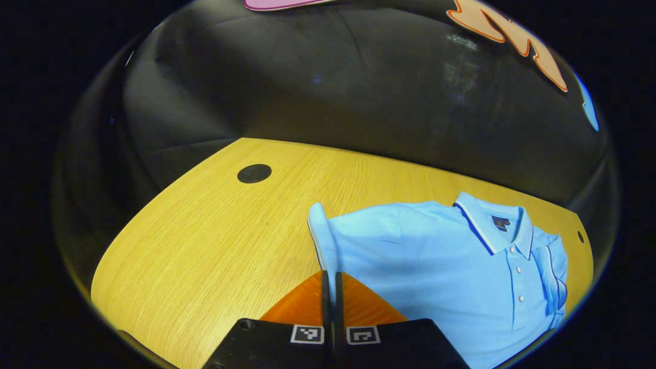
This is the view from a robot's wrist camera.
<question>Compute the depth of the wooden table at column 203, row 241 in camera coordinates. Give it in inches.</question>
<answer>6.2 in</answer>
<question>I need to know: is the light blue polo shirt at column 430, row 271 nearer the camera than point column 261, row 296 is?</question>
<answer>no</answer>
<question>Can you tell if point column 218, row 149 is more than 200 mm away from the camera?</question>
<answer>yes</answer>
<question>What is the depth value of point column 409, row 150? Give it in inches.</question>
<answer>11.9 in</answer>
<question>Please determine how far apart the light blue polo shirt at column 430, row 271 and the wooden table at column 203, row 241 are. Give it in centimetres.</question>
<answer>22.9 cm</answer>
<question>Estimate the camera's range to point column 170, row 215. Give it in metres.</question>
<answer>0.182 m</answer>
